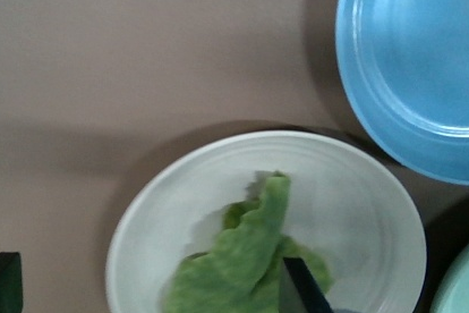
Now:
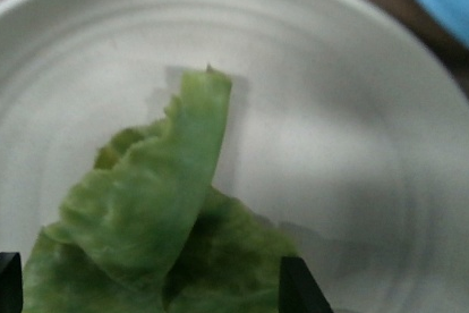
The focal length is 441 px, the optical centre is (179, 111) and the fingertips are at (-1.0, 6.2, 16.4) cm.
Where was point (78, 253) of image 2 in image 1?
[210, 271]
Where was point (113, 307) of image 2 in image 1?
[223, 300]
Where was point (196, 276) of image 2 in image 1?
[270, 279]
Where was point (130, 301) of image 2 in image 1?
[235, 296]
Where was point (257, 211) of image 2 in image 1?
[302, 240]
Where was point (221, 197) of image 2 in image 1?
[284, 236]
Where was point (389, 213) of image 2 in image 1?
[371, 239]
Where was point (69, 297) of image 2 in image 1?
[200, 297]
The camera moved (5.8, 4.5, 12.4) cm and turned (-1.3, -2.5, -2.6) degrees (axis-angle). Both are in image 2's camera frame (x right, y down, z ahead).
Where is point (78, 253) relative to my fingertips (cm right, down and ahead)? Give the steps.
In image 1: (210, 271)
Lens distortion: small
Corrected for the turn = (210, 271) rotated by (1.3, 2.5, 2.6) degrees = (222, 262)
Disparity in x = 222 − 78 = 144 px
Pixels from centre = 222 − 179 = 43 px
Depth = (focal length × move right − pixels from centre × move ahead) ÷ disparity = (441 × 5.8 − 43 × 12.4) ÷ 144 = (2557.8 − 533.2) ÷ 144 = 2024.6 ÷ 144 = 14.1 cm
Right of the camera = (x − centre x) × depth ÷ focal length = (78 − 179) × 14.1 ÷ 441 = -3.2 cm
Down from the camera = (y − centre y) × depth ÷ focal length = (253 − 111) × 14.1 ÷ 441 = 4.5 cm
From the fingertips = (right, down, depth) − fingertips = (-3.2, 4.5, 14.1) − (-1.0, 6.2, 16.4) = (-2.2, -1.7, -2.3) cm
Between the fingers? no
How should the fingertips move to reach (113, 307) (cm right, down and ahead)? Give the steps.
In image 1: (223, 300)
Lens distortion: small
Corrected for the turn = (223, 300) rotated by (1.3, 2.5, 2.6) degrees = (234, 291)
Disparity in x = 234 − 113 = 121 px
Pixels from centre = 234 − 179 = 55 px
Depth = (focal length × move right − pixels from centre × move ahead) ÷ disparity = (441 × 5.8 − 55 × 12.4) ÷ 121 = (2557.8 − 682) ÷ 121 = 1875.8 ÷ 121 = 15.5 cm
Right of the camera = (x − centre x) × depth ÷ focal length = (113 − 179) × 15.5 ÷ 441 = -2.3 cm
Down from the camera = (y − centre y) × depth ÷ focal length = (307 − 111) × 15.5 ÷ 441 = 6.9 cm
From the fingertips = (right, down, depth) − fingertips = (-2.3, 6.9, 15.5) − (-1.0, 6.2, 16.4) = (-1.3, 0.7, -0.9) cm
Between the fingers? yes
